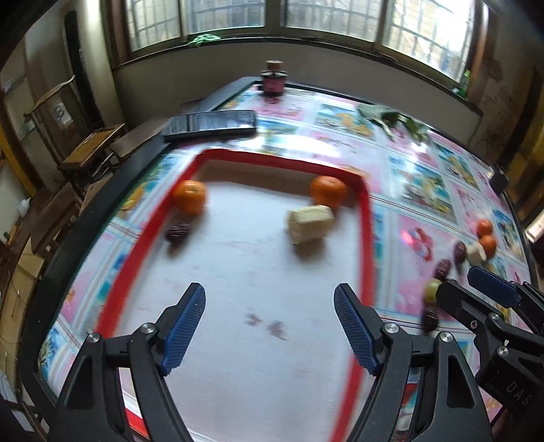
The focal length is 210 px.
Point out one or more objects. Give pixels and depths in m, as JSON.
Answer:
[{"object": "dark date", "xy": [177, 232], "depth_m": 0.188}, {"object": "phone", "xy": [211, 124], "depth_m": 0.314}, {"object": "dark jar", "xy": [273, 80], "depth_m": 0.395}, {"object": "red-rimmed white tray", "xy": [282, 160], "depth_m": 0.230}, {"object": "pale cut chunk", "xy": [310, 223], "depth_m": 0.181}]

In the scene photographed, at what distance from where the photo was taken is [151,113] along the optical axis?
1.287 metres

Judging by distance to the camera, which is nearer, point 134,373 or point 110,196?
point 134,373

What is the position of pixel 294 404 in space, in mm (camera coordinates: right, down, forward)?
(19, 133, 119)

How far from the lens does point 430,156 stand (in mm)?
320

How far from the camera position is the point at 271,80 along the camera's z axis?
396 mm

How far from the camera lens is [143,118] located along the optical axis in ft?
4.368

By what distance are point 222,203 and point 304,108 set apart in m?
0.307

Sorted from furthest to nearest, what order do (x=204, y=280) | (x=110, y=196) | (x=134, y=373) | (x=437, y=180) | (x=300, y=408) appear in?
(x=437, y=180)
(x=110, y=196)
(x=204, y=280)
(x=300, y=408)
(x=134, y=373)

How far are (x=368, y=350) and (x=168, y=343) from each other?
0.247 feet

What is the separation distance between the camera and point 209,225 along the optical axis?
0.685 ft

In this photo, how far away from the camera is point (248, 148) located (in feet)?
0.962

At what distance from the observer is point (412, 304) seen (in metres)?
0.164

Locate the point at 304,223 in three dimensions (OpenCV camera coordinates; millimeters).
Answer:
(30, -5, 180)

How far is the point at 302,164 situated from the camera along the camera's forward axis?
0.749 ft

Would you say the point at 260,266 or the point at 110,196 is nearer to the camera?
the point at 260,266

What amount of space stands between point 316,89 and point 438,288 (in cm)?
53.7

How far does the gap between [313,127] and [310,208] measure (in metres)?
0.226
